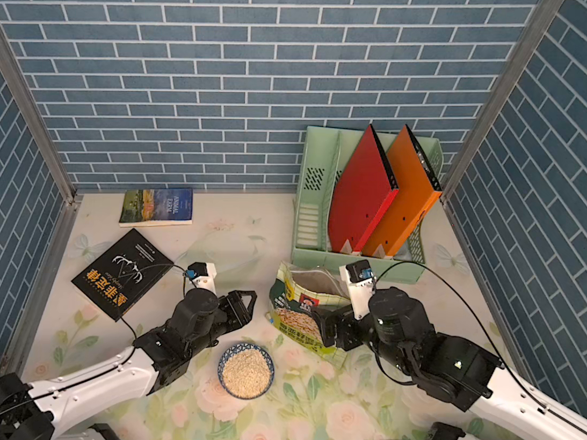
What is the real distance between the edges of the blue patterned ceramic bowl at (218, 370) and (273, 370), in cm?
11.7
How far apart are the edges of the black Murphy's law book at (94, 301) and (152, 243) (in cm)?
20.4
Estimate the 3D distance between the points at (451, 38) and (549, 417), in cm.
80.2
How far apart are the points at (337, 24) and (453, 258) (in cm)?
68.2
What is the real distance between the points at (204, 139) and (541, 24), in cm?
82.2
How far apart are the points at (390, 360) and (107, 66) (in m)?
0.874
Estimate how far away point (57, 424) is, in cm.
44.6
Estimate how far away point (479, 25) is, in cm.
89.1
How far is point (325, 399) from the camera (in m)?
0.853
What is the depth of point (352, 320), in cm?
65.0
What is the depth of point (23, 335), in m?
0.979
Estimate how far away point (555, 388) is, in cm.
85.0
